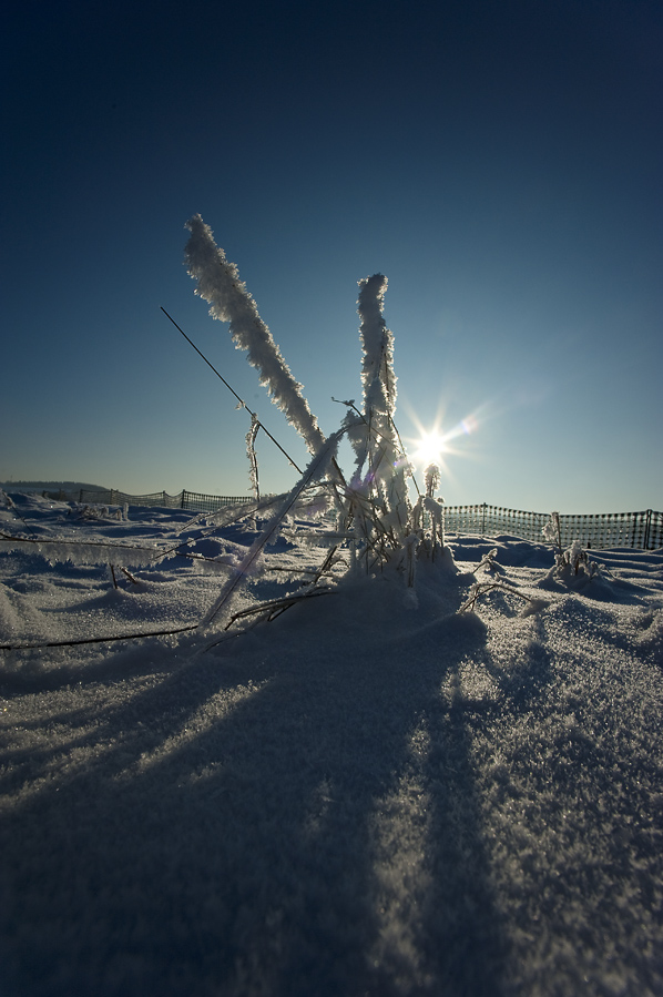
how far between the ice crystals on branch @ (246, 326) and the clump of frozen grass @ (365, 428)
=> 138 mm
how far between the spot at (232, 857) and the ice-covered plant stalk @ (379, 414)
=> 366 mm
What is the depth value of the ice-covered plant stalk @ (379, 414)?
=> 480 mm
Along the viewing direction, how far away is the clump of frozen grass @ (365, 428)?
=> 468 mm
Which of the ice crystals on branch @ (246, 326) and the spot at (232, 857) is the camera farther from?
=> the ice crystals on branch @ (246, 326)
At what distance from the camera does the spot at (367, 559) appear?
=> 474 mm
